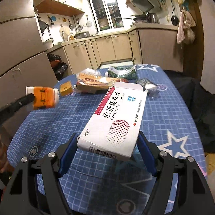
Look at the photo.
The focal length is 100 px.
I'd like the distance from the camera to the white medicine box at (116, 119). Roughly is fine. 5in
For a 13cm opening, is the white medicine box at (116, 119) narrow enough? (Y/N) Y
